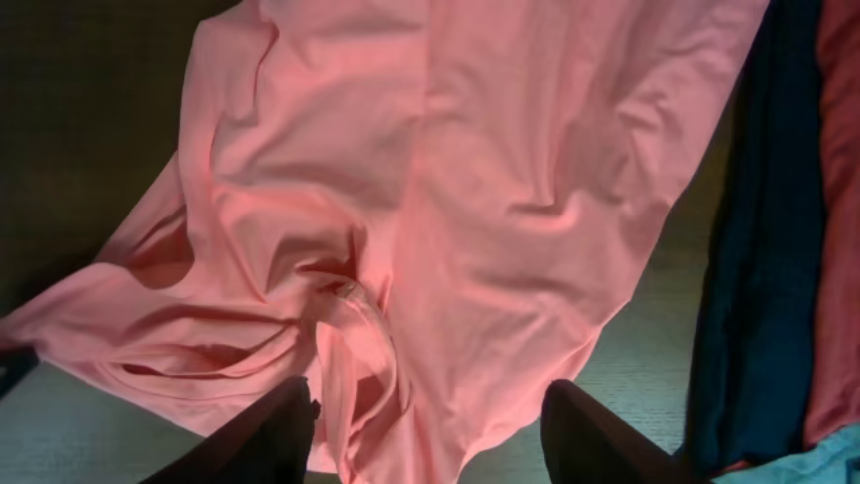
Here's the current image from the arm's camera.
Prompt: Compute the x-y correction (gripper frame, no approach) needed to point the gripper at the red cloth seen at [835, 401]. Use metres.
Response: 0.270 m to the right; 0.145 m down

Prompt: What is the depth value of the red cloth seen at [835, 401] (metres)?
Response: Approximately 0.287 m

